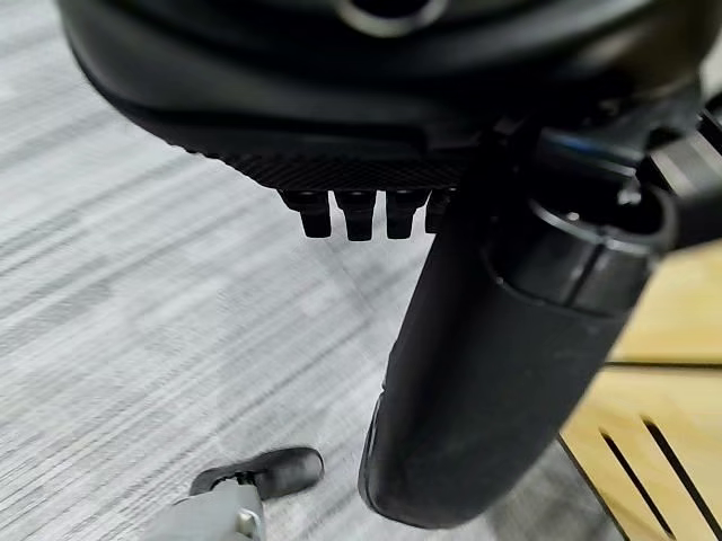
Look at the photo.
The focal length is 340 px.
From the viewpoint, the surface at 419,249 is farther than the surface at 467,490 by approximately 65cm.
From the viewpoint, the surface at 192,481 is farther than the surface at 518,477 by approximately 45cm.
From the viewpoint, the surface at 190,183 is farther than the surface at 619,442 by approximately 12cm.
